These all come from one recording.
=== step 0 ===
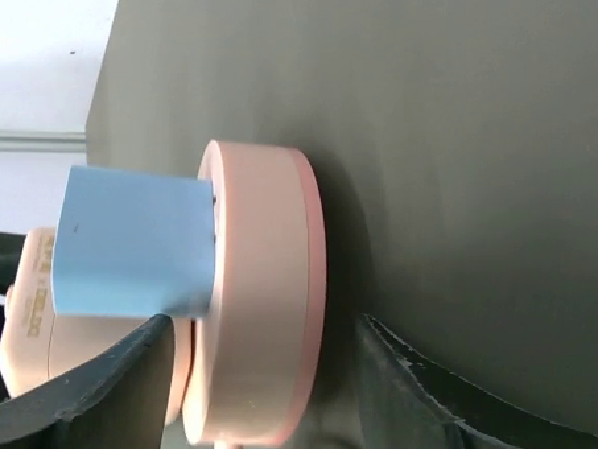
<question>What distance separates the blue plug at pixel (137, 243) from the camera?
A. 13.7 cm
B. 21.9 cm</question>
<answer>A</answer>
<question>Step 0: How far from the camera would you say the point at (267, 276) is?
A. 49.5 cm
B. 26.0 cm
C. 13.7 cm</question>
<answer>C</answer>
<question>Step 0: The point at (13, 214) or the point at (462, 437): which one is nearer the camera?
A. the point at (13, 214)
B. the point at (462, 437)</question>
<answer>B</answer>
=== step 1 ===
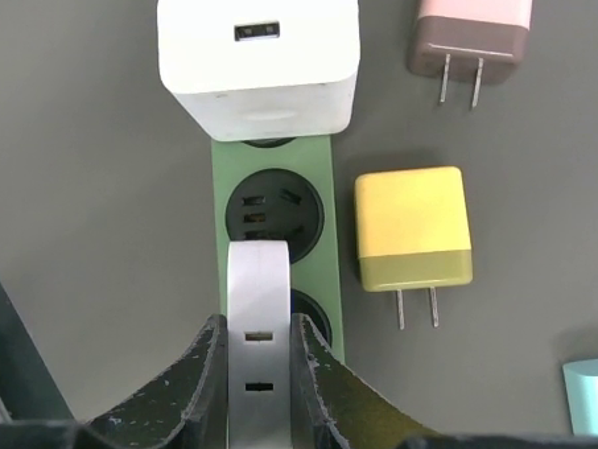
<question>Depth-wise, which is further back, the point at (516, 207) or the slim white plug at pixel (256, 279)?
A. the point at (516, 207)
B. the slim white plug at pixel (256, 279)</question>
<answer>A</answer>
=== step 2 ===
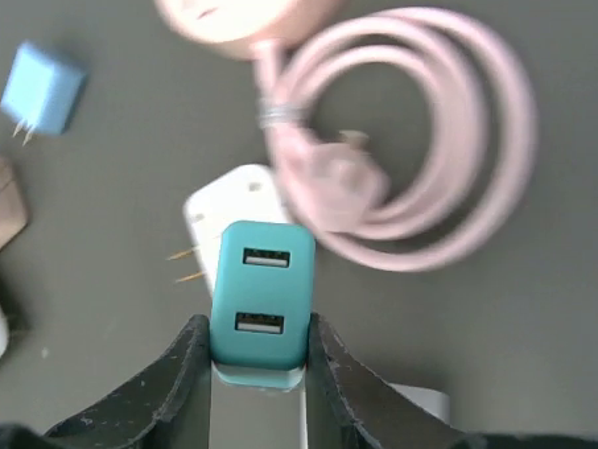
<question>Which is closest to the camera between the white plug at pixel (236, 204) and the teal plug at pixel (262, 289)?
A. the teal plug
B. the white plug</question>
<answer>A</answer>
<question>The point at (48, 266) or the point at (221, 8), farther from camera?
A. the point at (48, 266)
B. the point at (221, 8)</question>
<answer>A</answer>
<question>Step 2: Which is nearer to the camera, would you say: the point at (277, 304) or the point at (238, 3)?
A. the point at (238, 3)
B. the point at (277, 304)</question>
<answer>B</answer>
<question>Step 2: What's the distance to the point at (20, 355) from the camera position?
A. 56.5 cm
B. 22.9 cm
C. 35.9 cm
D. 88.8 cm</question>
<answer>C</answer>
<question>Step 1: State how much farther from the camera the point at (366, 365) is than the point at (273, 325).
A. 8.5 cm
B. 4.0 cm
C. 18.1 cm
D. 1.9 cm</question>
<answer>A</answer>
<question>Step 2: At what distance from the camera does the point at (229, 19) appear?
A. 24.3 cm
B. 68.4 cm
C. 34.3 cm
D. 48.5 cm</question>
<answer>A</answer>
